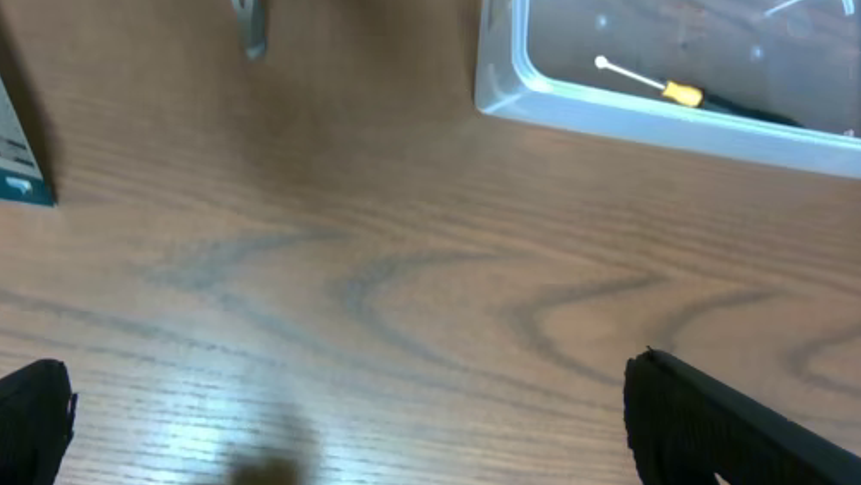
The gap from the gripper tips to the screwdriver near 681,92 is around 15 in.
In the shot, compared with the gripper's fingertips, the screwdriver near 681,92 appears higher.
